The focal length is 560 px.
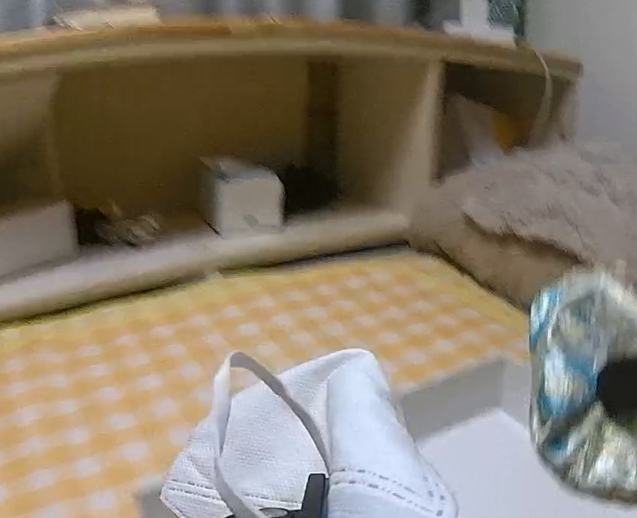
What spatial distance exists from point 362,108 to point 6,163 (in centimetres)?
55.8

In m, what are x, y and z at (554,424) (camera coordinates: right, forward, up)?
(0.080, 0.173, -0.054)

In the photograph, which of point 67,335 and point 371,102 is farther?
point 371,102

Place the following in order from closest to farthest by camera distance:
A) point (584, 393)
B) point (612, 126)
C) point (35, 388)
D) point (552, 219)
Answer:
point (584, 393) → point (35, 388) → point (552, 219) → point (612, 126)

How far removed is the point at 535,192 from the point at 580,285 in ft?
1.528

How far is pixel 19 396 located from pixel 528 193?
0.570 m

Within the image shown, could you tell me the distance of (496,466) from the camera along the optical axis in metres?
0.380

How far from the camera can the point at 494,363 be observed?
43.6 cm

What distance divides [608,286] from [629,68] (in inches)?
33.66

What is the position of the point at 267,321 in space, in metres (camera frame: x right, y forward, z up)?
(-0.052, 0.571, -0.063)

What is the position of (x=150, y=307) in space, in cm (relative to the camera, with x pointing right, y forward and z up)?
(-18.1, 58.7, -4.8)

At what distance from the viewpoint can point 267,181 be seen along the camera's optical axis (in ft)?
2.473

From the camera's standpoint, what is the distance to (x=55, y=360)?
48.5 centimetres

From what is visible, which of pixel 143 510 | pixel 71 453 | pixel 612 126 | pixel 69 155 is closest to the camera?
pixel 143 510

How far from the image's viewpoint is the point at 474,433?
415 mm

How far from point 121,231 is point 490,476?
549mm

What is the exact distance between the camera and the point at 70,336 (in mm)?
521

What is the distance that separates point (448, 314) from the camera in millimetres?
606

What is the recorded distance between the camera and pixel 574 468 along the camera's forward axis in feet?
0.533

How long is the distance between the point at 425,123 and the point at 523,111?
1.044 feet

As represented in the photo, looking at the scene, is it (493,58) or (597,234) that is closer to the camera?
(597,234)

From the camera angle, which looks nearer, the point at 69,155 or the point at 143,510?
the point at 143,510

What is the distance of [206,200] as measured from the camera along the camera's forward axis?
798 millimetres
